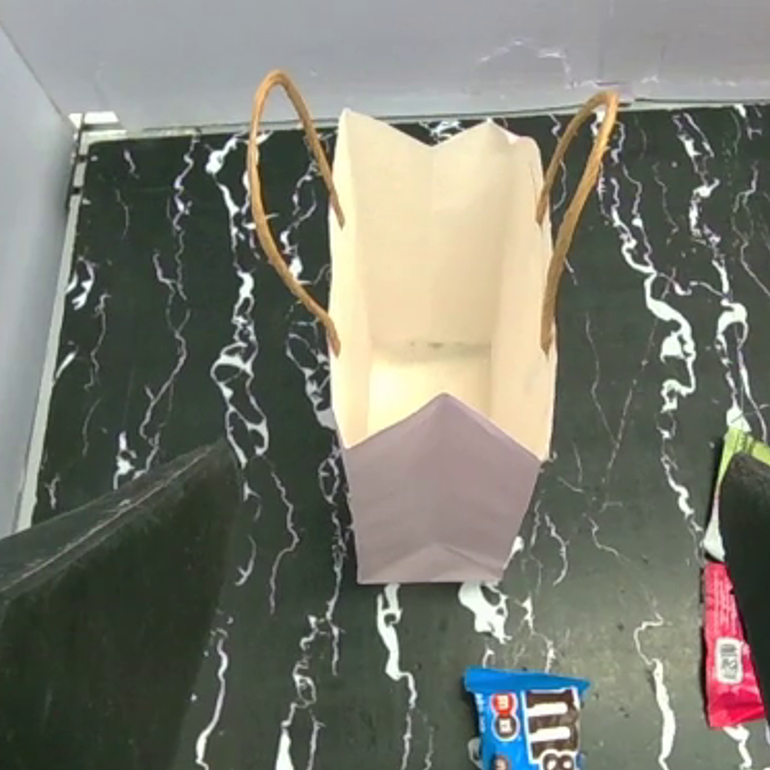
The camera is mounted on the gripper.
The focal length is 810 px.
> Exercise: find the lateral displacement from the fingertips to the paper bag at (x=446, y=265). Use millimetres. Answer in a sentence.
The side offset from the fingertips to the paper bag at (x=446, y=265) works out to 19 mm left.
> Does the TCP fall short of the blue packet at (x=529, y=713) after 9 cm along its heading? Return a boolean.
False
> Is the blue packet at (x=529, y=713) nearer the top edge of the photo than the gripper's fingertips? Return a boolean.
False.
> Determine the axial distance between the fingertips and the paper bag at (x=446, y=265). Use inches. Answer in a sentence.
The gripper's remaining advance to be level with the paper bag at (x=446, y=265) is 8.7 in.
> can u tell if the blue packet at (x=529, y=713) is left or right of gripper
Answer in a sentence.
To line up with the blue packet at (x=529, y=713), the gripper must shift right.
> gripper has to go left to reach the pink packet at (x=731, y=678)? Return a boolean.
False
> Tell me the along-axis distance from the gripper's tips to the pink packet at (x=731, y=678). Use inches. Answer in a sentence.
The forward distance from the fingertips along the approach axis to the pink packet at (x=731, y=678) is 2.7 in.
